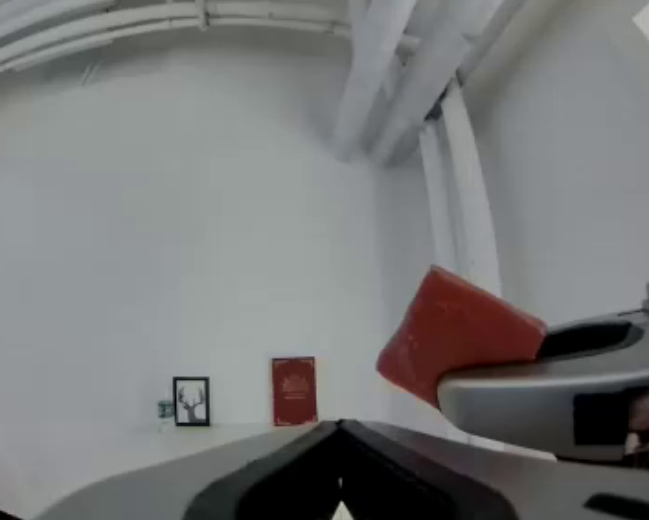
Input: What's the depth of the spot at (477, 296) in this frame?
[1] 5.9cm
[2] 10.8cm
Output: [2] 10.8cm
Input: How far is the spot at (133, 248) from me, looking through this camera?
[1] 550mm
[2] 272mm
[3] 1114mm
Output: [3] 1114mm
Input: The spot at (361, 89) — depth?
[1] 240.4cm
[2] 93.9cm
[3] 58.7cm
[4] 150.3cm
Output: [2] 93.9cm
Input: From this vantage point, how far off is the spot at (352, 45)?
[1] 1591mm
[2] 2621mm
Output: [1] 1591mm
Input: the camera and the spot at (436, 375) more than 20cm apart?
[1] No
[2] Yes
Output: [1] No
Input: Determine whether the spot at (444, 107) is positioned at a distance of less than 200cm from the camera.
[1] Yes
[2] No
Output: [1] Yes
